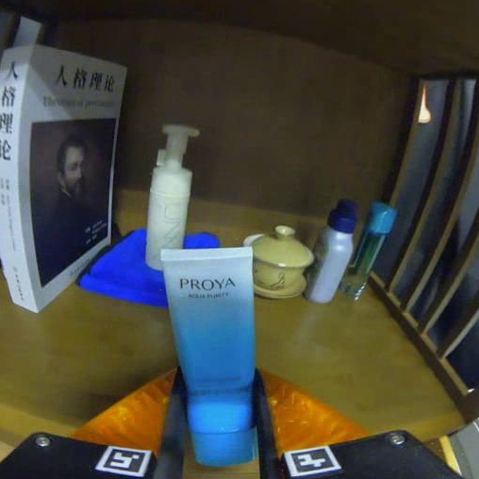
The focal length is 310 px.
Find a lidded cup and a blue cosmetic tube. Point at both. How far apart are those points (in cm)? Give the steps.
Lidded cup: at (280, 259), depth ≈ 31.6 cm
Blue cosmetic tube: at (211, 333), depth ≈ 11.7 cm
Difference in the image plane ≈ 7.0 cm
Depth difference = 31.6 − 11.7 = 19.9 cm
Straight-line distance = √(difference in the image plane² + depth difference²) = √(7.0² + 19.9²) = 21.1 cm
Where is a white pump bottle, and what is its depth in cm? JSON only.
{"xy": [169, 207], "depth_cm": 31.1}
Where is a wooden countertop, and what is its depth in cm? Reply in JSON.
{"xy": [31, 363], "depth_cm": 19.7}
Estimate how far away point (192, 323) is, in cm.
11.7
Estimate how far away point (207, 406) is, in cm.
11.7
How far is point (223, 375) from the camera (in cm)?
12.1
